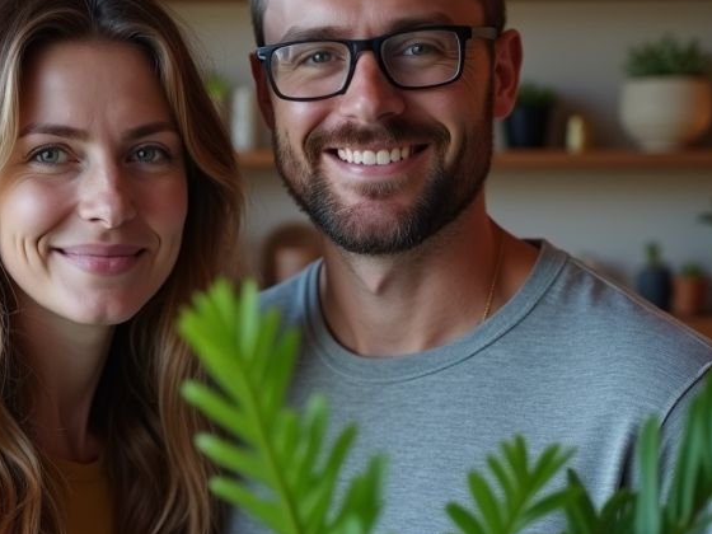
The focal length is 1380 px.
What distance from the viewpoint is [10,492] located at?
1.50 m

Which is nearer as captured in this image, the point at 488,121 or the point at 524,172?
the point at 488,121

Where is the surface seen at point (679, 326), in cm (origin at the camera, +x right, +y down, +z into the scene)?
(36, 7, 161)

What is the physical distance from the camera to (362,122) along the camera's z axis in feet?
5.30

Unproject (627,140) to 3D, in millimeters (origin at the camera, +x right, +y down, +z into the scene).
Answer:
(835, -392, 4390)

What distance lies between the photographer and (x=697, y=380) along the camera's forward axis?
59.9 inches

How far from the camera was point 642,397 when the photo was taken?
152 centimetres

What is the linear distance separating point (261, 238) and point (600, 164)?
3.45ft

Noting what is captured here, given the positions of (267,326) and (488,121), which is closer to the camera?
(267,326)

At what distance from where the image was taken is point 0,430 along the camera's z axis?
5.06 feet

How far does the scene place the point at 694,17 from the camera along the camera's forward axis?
4.39 m

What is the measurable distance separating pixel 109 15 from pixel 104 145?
0.52 ft

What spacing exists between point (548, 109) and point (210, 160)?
8.76 feet

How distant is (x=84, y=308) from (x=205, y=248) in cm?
25

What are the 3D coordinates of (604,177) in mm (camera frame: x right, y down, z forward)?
(767, -278, 4394)

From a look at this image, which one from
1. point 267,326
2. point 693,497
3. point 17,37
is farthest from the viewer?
point 17,37

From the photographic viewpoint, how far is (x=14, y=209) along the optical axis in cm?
154

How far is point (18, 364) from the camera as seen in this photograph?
1642 mm

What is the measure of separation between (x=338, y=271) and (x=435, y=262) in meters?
0.15

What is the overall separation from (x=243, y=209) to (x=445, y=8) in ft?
1.22

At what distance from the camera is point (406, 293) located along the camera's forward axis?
5.56ft

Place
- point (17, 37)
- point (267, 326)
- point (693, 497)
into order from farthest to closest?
point (17, 37)
point (693, 497)
point (267, 326)
